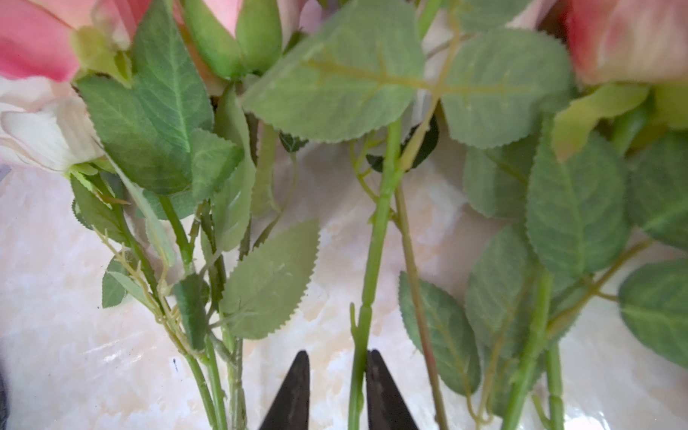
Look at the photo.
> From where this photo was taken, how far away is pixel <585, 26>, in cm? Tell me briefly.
Along the camera's viewing axis, pixel <585, 26> is 8.5 cm out.
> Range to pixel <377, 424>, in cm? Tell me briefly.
Pixel <377, 424> has a depth from the camera of 6.8 cm.
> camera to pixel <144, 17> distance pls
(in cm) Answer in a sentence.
As far as I can tell, pixel <144, 17> is 8.8 cm from the camera.
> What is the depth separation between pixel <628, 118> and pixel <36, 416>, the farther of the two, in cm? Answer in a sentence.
Along the depth axis, pixel <36, 416> lies beyond pixel <628, 118> by 12.8 cm.
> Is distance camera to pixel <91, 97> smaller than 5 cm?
No.
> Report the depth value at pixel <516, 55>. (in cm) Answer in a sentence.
As far as I can tell, pixel <516, 55> is 8.1 cm from the camera.
